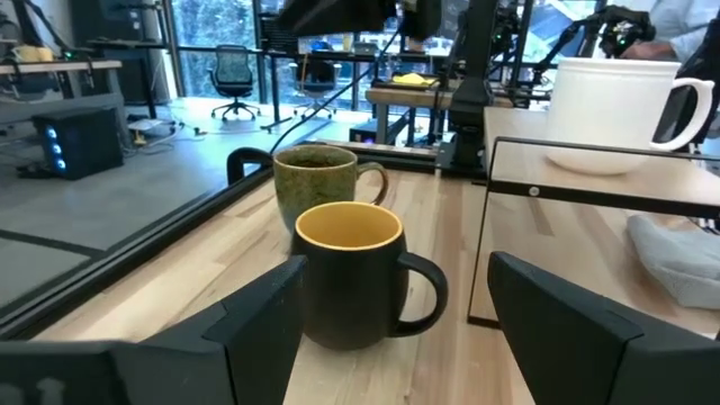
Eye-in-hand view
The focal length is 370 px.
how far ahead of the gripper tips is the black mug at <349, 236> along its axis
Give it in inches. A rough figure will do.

Around 8 inches.

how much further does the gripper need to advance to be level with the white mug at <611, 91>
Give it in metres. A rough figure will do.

Around 0.21 metres.

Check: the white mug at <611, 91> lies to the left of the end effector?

No.

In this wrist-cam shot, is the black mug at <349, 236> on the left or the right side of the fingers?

Left.

